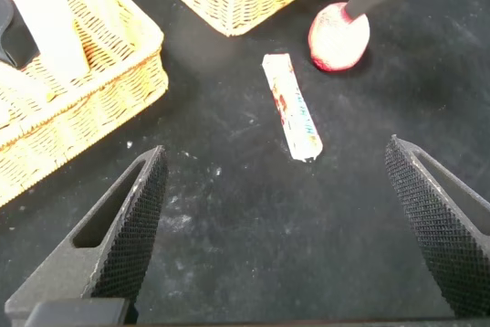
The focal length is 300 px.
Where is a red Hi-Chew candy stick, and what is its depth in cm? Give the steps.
Location: (292, 102)
Edges: (278, 110), (304, 102)
Size in pixels = √((304 − 278)² + (110 − 102)²) = 27 px
Real size ≈ 2.9 cm
Depth = focal length × real size ÷ size in pixels = 300 × 2.9 ÷ 27 = 32.2 cm
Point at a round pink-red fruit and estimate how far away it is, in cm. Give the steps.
Location: (339, 36)
Edges: (307, 36), (370, 36)
Size in pixels = 370 − 307 = 63 px
Real size ≈ 6.8 cm
Depth = focal length × real size ÷ size in pixels = 300 × 6.8 ÷ 63 = 32.4 cm
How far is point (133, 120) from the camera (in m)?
0.301
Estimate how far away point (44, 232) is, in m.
0.246
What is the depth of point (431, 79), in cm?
37.9
